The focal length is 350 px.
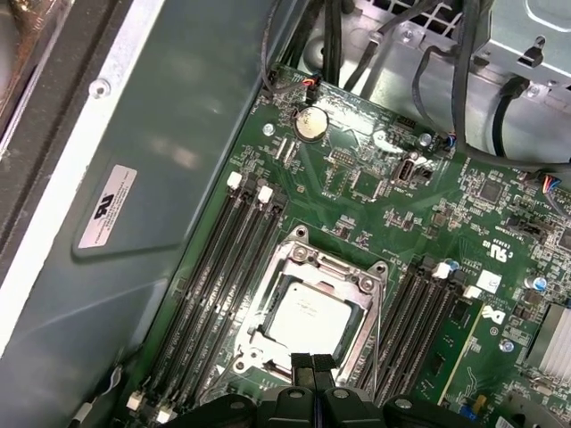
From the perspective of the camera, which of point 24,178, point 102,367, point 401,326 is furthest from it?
point 401,326

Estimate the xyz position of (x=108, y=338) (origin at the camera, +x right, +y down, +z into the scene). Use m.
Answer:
(-0.091, 0.061, 0.179)

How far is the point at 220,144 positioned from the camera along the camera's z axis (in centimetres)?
21.3

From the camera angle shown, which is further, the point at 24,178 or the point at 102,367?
the point at 102,367

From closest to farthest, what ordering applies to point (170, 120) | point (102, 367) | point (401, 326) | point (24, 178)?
point (24, 178)
point (170, 120)
point (102, 367)
point (401, 326)

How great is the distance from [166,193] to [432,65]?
0.198 metres

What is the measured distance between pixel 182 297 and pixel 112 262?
9.0 centimetres

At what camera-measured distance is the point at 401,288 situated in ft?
0.729

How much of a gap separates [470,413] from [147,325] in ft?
0.687

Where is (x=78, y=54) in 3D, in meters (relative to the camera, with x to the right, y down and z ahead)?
(-0.048, -0.038, 0.080)

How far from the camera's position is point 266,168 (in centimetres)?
22.9

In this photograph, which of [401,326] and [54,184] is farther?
[401,326]

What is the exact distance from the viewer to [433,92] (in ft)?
0.792

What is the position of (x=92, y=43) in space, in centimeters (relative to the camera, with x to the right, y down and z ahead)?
(-4.5, -4.1, 8.1)

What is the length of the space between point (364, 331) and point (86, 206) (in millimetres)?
178

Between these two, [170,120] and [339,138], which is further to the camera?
[339,138]

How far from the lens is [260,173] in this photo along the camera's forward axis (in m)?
0.229

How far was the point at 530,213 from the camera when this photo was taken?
8.81 inches

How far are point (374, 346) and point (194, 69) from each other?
188mm

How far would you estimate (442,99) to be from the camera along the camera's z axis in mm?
241

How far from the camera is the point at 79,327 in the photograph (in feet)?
0.461

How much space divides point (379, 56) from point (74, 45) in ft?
0.696

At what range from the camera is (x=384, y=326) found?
221 mm
